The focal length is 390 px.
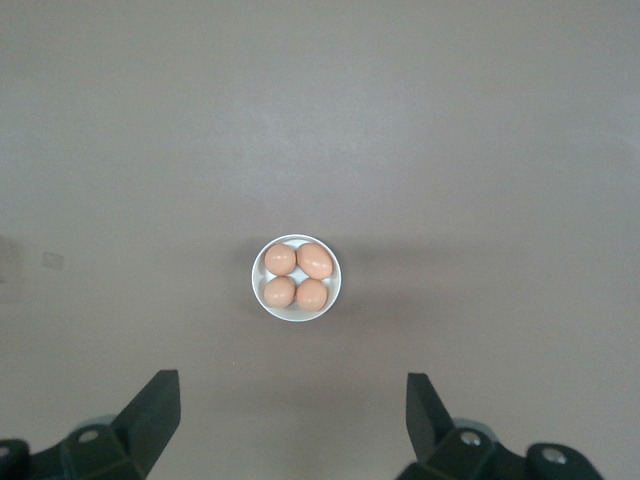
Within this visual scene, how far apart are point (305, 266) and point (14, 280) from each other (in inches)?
17.09

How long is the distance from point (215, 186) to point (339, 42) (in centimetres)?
25.9

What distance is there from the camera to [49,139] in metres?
0.536

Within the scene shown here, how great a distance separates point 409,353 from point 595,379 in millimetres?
291

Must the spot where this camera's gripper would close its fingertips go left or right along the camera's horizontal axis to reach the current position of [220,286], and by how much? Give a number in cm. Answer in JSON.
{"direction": "left", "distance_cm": 13.8}

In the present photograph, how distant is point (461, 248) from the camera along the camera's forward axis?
1.832 ft

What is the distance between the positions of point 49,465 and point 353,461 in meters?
0.596

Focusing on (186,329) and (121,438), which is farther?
(186,329)

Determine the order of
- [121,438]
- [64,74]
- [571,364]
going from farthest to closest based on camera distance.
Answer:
[571,364] → [64,74] → [121,438]

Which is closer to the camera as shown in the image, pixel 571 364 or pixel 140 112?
pixel 140 112

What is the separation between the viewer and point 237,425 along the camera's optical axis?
599mm

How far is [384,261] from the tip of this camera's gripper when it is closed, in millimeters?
411

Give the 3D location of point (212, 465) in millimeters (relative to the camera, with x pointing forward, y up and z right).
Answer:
(610, -356, -175)

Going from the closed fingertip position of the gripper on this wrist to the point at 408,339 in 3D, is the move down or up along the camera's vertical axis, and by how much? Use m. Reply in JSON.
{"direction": "down", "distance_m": 0.087}

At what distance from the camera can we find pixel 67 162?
54.1cm

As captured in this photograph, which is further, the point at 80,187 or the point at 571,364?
the point at 571,364

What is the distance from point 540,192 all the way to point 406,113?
0.222 metres

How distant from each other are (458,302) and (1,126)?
0.695 m

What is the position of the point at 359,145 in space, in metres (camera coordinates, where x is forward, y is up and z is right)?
(0.538, 0.133, 0.051)

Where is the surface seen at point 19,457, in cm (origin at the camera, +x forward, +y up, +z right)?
(9.9, -5.6, -7.8)

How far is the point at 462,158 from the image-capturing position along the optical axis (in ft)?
1.772

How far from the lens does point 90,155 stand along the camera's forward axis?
1.770 ft

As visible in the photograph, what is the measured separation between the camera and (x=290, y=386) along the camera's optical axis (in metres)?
0.589

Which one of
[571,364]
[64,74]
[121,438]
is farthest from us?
[571,364]

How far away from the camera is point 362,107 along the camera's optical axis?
0.530 meters

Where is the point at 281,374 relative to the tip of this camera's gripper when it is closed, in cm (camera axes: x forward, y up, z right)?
(42.3, -14.2, -5.1)

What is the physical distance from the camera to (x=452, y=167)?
0.542m
